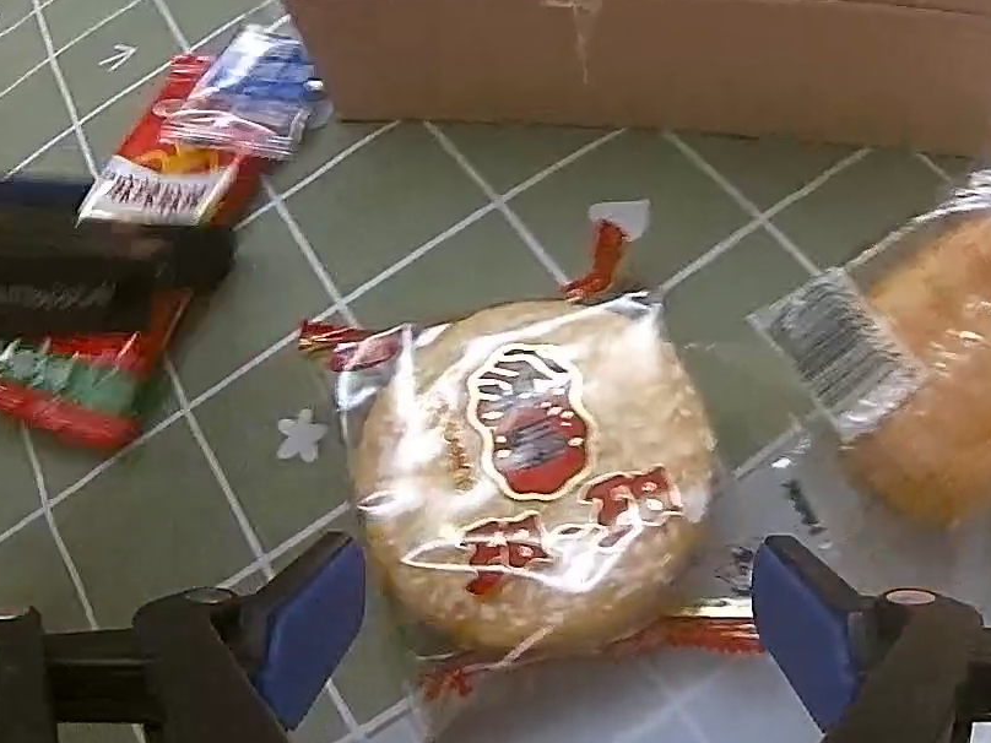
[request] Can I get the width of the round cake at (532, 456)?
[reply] Just about 7 centimeters.
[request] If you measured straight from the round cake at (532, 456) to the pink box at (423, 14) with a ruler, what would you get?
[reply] Roughly 12 centimeters.
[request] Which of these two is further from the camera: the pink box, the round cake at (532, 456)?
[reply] The pink box, it's more distant.
